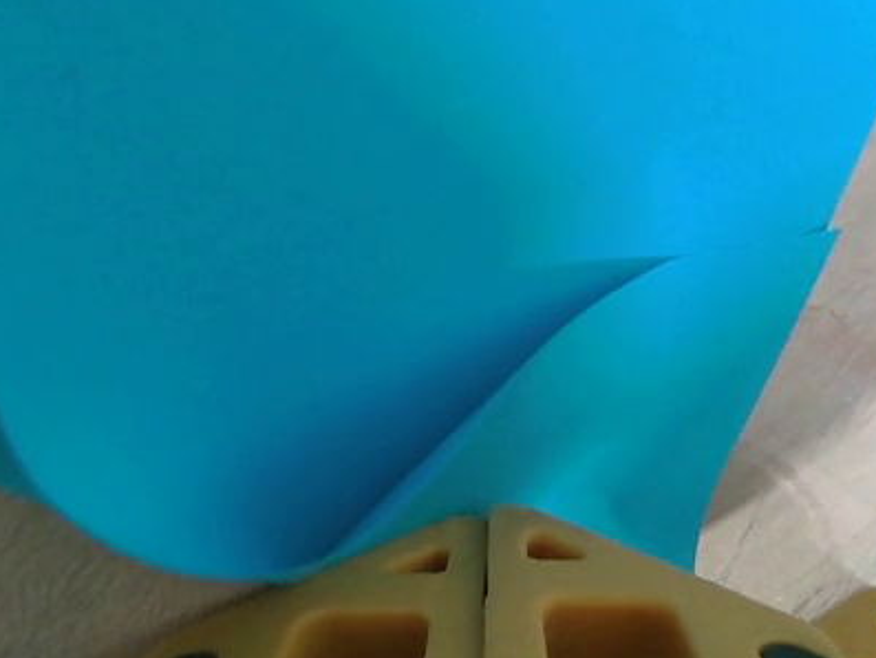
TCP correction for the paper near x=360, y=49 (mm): left: 8; up: 59
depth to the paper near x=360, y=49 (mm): 54
